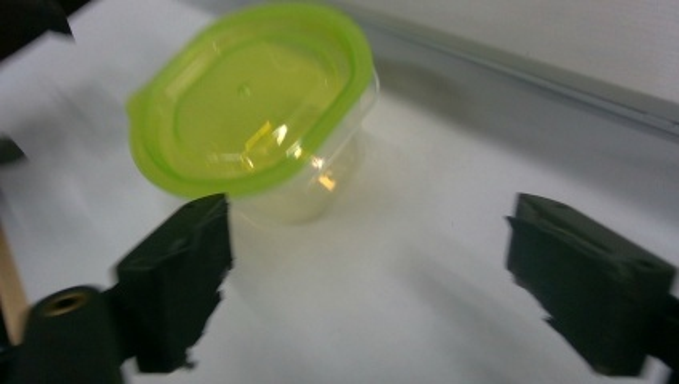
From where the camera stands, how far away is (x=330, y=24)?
0.493ft

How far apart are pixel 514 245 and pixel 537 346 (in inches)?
2.57

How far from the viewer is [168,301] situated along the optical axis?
0.063 metres

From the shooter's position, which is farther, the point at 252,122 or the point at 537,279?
the point at 252,122

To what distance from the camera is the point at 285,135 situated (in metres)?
0.143

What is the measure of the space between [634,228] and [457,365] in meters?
0.089

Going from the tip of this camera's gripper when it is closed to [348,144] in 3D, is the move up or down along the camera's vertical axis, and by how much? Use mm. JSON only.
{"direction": "up", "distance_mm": 32}

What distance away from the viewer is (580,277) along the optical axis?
0.068 meters

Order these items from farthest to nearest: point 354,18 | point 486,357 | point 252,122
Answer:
point 354,18 → point 252,122 → point 486,357

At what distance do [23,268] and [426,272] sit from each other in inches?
9.57

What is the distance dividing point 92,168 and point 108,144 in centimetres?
2.0

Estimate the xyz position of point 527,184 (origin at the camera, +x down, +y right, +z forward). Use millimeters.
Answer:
(-3, 85, 156)

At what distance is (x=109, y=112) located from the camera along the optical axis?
268 mm

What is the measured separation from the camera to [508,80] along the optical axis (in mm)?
184

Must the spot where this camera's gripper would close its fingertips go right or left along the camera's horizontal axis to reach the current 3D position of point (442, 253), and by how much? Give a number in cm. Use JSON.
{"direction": "right", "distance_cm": 3.7}

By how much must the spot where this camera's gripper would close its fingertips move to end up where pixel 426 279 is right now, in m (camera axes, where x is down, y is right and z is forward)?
(0.031, 0.029, 0.036)

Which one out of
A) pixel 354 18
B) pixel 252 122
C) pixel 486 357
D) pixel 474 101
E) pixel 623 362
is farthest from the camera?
pixel 354 18

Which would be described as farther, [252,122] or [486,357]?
[252,122]

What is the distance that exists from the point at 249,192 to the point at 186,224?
4.9 cm

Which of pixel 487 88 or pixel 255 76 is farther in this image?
pixel 487 88

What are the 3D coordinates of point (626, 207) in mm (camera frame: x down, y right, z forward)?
(6, 117, 140)

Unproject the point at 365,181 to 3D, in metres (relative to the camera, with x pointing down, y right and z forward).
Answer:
(-0.005, 0.014, 0.179)

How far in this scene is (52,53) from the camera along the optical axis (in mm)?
337

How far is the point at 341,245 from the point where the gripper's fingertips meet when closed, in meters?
0.058

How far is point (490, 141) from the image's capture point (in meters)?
0.171

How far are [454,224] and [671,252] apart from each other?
0.078m

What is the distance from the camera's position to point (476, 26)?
18.7cm
